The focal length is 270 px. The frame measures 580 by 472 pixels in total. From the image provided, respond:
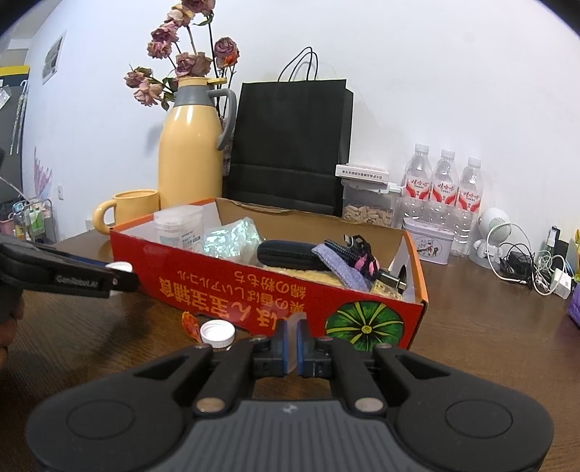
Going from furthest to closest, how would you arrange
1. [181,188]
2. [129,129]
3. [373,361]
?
1. [129,129]
2. [181,188]
3. [373,361]

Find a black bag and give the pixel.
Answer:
(290,145)

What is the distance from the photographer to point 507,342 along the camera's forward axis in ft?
0.77

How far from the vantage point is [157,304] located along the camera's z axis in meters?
0.26

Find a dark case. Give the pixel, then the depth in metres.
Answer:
[290, 255], 0.240 metres

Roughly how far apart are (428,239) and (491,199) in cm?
23.7

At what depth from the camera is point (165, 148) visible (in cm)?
44.8

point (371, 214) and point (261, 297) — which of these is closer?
point (261, 297)

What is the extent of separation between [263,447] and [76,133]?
5.150 ft

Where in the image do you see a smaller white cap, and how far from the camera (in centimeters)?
[218,331], 21.9 centimeters

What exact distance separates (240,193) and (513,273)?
65.1 cm

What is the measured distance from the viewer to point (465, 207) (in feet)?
1.57

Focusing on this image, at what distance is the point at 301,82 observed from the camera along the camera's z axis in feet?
1.54

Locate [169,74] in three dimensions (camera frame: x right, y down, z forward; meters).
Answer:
(-0.398, -0.610, 0.657)

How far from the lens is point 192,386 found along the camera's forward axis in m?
0.07

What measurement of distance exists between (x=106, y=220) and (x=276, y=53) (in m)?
0.97

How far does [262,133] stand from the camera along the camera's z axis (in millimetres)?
536

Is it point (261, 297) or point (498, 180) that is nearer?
point (261, 297)

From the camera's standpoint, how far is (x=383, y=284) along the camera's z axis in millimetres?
249

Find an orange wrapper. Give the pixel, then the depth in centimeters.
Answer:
(189, 324), 22.0 centimeters

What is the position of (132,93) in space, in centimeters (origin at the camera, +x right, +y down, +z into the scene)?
(-59.9, -63.5, 73.7)
